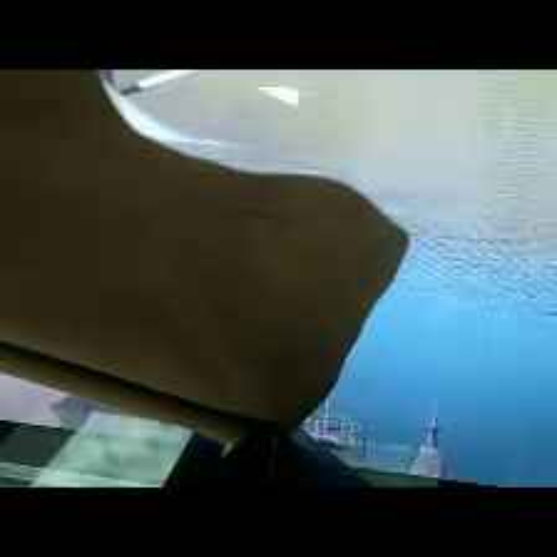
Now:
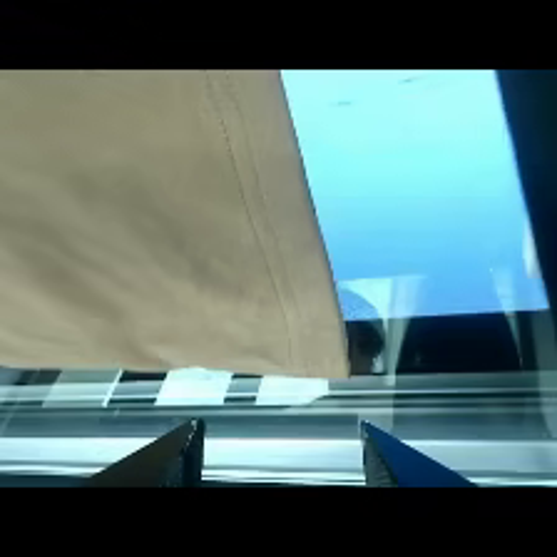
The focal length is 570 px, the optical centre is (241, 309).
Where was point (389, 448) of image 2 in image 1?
on the gripper
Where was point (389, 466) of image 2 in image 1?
on the gripper
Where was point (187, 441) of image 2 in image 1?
on the gripper
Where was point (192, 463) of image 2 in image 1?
on the gripper
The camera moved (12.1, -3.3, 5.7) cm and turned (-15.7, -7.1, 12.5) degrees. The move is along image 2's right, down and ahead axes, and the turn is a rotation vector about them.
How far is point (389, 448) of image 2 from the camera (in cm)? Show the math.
In image 1: it moves with the camera, so can't triangulate
Depth ≈ 16.5 cm
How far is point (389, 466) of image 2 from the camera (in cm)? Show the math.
In image 1: it moves with the camera, so can't triangulate
Depth ≈ 15.8 cm
